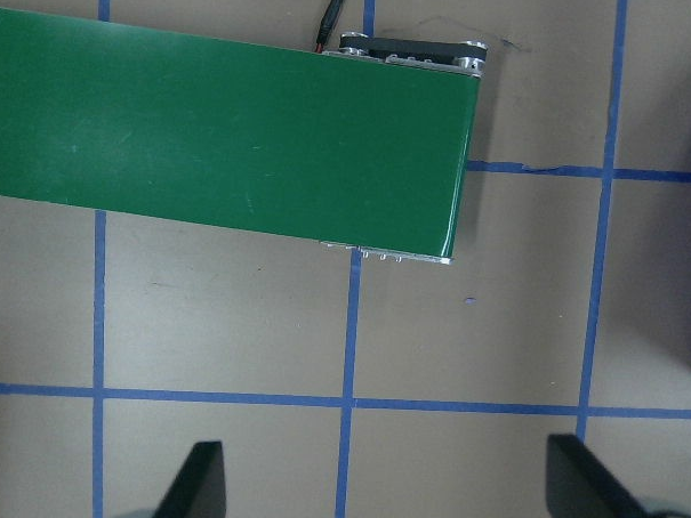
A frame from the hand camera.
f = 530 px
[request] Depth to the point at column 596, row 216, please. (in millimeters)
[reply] 514 millimeters or so.
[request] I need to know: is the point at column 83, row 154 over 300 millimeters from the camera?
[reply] Yes.
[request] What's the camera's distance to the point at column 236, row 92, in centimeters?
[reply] Estimated at 42.5 centimeters.
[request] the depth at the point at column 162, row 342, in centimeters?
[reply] Looks like 51.7 centimeters.
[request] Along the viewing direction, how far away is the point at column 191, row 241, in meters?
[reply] Depth: 0.505 meters.
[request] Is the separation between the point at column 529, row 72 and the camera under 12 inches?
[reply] No.
